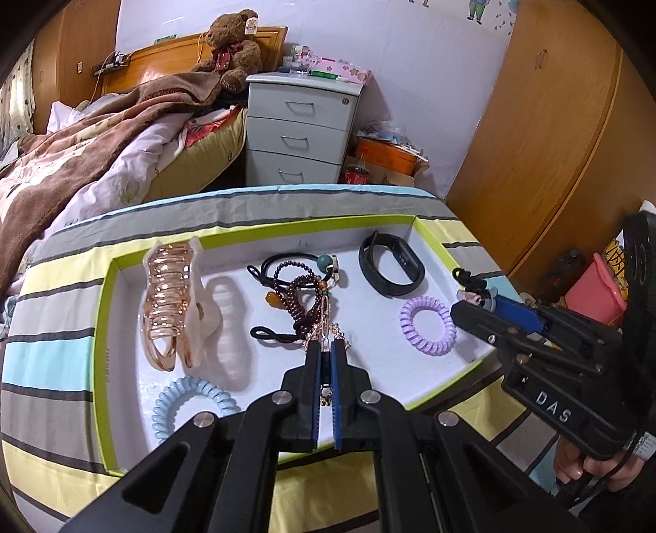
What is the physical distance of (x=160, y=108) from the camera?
48.1cm

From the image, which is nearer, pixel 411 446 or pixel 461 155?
pixel 411 446

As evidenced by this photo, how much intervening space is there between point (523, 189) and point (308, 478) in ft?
2.957

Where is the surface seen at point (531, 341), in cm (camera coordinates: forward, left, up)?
(9.2, -10.3, -3.0)

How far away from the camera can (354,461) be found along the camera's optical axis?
0.397 feet

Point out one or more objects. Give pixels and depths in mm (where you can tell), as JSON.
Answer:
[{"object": "grey nightstand", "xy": [301, 127], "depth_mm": 771}, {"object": "purple coil tie", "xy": [427, 322]}, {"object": "blue coil tie", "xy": [192, 403]}, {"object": "pink bin", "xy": [594, 291]}, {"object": "black band", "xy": [391, 267]}, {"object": "brown blanket", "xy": [82, 135]}]

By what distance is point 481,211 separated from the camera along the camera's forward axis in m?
0.865

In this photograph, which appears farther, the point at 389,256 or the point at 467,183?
the point at 467,183

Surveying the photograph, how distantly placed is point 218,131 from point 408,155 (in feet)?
2.619

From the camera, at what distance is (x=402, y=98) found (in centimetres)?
95.5

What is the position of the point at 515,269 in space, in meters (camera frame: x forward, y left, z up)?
(0.618, -0.590, 0.038)

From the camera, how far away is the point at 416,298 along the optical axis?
0.201 meters

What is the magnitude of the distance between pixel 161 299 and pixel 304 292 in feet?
0.332

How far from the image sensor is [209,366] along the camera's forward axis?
14.0cm

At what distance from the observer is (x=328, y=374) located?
0.105 m

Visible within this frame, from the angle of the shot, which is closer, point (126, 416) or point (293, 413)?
point (293, 413)

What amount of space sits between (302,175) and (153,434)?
3.153ft

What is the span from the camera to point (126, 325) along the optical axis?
140 mm
